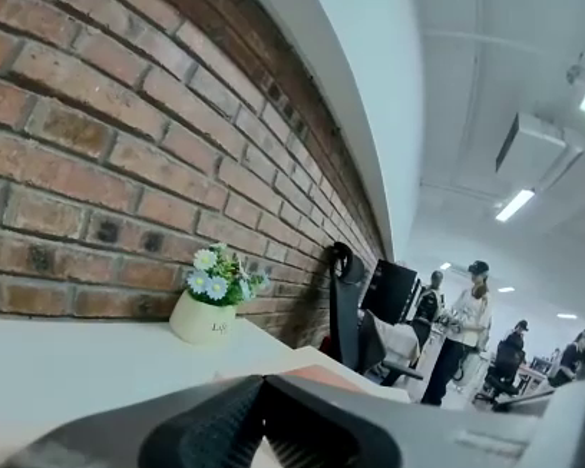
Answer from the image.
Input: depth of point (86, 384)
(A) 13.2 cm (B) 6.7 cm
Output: (A)
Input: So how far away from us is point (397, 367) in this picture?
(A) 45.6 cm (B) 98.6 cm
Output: (B)
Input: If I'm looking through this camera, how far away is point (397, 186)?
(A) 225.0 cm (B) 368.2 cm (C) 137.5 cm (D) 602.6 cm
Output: (C)
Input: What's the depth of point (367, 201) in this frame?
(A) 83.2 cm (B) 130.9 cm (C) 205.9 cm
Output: (B)
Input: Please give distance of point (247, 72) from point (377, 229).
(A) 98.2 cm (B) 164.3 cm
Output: (B)
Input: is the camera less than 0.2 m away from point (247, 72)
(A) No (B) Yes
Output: (A)
